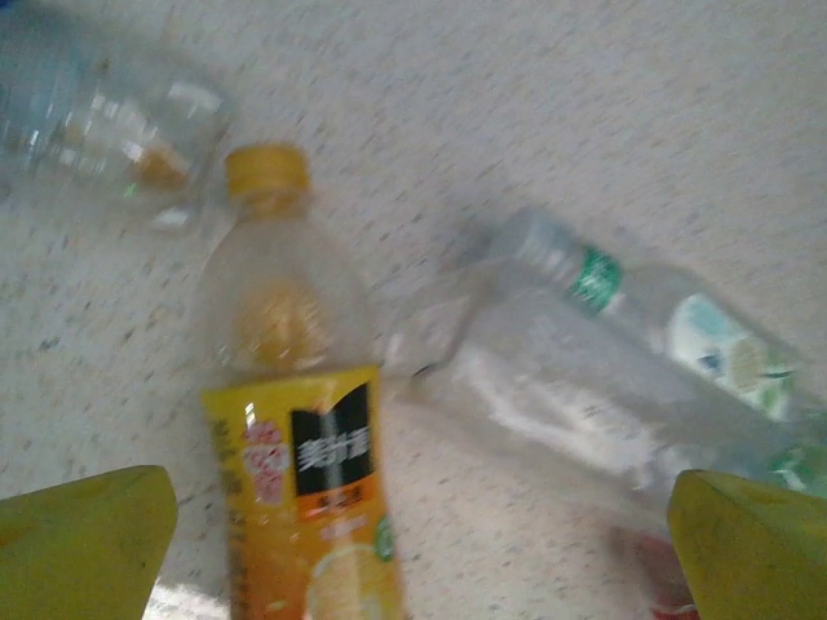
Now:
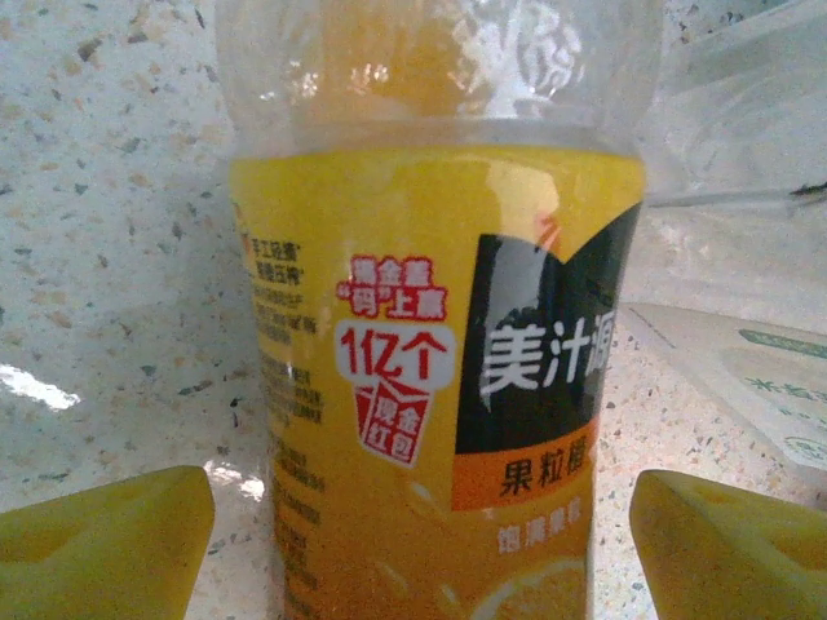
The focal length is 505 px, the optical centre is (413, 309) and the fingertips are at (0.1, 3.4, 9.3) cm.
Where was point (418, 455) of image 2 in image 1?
[281, 500]
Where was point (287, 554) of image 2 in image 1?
[233, 562]
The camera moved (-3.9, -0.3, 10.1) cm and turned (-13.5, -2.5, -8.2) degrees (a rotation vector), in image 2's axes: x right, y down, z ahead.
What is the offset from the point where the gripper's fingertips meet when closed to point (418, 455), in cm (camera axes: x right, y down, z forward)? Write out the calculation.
Match in image 1: (281, 500)
Lens distortion: small
With the camera's turn undone = (281, 500) rotated by (13.5, 2.5, 8.2) degrees = (295, 355)
Disparity in x = 295 - 418 = -123 px
Pixels from centre = 295 - 413 = -118 px
Depth = (focal length * move right - pixels from centre * move ahead) / disparity = (505 * (-3.9) - (-118) * 10.1) / (-123) = (-1969.5 - (-1191.8)) / (-123) = -777.7 / (-123) = 6.3 cm
Right of the camera = (x - centre x) * depth / focal length = (418 - 413) * 6.3 / 505 = 0.1 cm
Down from the camera = (y - centre y) * depth / focal length = (455 - 309) * 6.3 / 505 = 1.8 cm
From the fingertips = (right, down, depth) - fingertips = (0.1, 1.8, 6.3) - (0.1, 3.4, 9.3) = (0.0, -1.6, -3.0) cm
Would closing now pinch that exact spot? no
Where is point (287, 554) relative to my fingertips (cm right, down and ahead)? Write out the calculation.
Match in image 1: (233, 562)
Lens distortion: small
With the camera's turn undone = (233, 562) rotated by (13.5, 2.5, 8.2) degrees = (247, 401)
Disparity in y = 401 - 554 = -153 px
Pixels from centre = 401 - 309 = 92 px
Depth = (focal length * move down - pixels from centre * move ahead) / disparity = (505 * (-0.3) - 92 * 10.1) / (-153) = (-151.5 - 929.2) / (-153) = -1080.7 / (-153) = 7.1 cm
Right of the camera = (x - centre x) * depth / focal length = (287 - 413) * 7.1 / 505 = -1.8 cm
Down from the camera = (y - centre y) * depth / focal length = (554 - 309) * 7.1 / 505 = 3.4 cm
From the fingertips = (right, down, depth) - fingertips = (-1.8, 3.4, 7.1) - (0.1, 3.4, 9.3) = (-1.9, 0.0, -2.2) cm
Would closing now pinch that exact spot? yes
